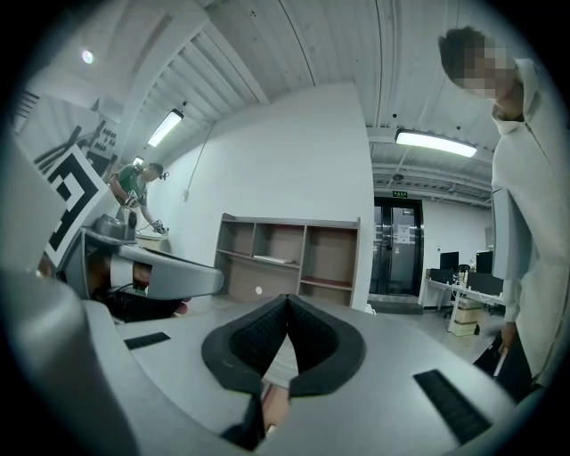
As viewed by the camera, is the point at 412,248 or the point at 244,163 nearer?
the point at 244,163

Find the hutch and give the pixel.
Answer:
[289,259]

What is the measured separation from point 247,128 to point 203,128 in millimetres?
1224

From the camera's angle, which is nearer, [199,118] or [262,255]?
[262,255]

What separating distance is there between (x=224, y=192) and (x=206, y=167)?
0.594 metres

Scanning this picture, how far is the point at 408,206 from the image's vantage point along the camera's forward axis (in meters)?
2.786

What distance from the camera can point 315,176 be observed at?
833 millimetres

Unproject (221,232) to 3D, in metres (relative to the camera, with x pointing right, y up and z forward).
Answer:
(-0.469, -0.030, 0.896)

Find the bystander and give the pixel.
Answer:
(545, 196)

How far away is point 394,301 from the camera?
8.132 feet

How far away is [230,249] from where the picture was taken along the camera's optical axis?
0.949m

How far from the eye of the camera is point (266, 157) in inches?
40.28

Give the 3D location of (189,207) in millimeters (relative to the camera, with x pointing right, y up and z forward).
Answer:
(-1132, 249, 1341)

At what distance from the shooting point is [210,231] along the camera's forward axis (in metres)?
1.115

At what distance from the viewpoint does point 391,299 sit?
2521 millimetres

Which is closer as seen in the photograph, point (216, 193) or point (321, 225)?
point (321, 225)

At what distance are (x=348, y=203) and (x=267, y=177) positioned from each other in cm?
61.0

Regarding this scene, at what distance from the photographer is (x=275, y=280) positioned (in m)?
0.806

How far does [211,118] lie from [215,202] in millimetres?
1585
